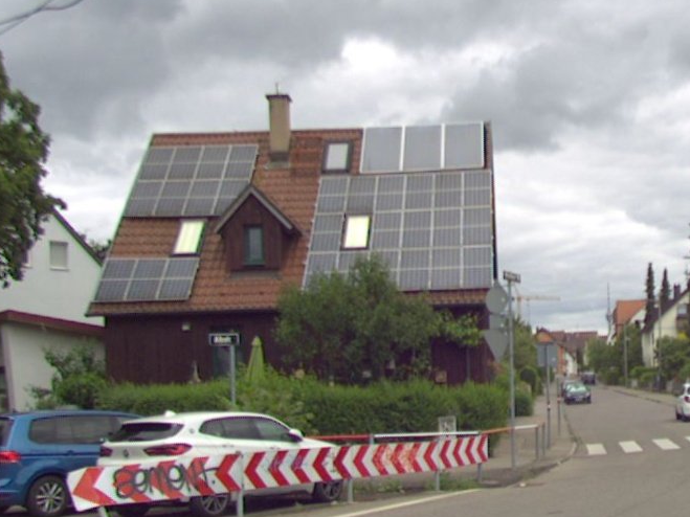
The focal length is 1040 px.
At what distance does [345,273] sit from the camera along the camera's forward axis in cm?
2711

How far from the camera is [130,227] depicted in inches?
1184

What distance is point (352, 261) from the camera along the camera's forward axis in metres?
27.8

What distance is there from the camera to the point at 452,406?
79.4 ft

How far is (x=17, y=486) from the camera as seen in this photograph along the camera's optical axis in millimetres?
15913

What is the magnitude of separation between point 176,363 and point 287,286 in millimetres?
3375

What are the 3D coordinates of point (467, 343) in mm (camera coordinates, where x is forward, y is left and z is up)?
(25645, -3045, -2031)

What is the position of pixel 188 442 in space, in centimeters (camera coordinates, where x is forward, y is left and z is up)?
(1521, 218, -255)

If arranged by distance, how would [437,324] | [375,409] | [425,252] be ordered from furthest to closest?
[425,252] → [437,324] → [375,409]

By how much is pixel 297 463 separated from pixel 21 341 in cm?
1998

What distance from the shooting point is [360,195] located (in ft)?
97.6

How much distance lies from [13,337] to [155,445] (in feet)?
63.9

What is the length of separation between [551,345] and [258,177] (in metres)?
11.4

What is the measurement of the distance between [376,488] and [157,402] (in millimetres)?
7006

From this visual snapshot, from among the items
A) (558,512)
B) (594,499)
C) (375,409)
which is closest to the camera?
(558,512)

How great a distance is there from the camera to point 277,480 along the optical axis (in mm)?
14913

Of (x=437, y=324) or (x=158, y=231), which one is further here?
(x=158, y=231)

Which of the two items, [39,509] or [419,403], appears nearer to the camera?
[39,509]

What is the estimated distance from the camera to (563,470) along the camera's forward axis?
23055 mm

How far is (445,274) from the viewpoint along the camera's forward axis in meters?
26.8

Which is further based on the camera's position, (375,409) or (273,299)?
(273,299)

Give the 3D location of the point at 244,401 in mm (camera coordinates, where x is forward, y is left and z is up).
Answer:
(19652, 1820, -2580)

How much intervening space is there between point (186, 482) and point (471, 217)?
16.1m
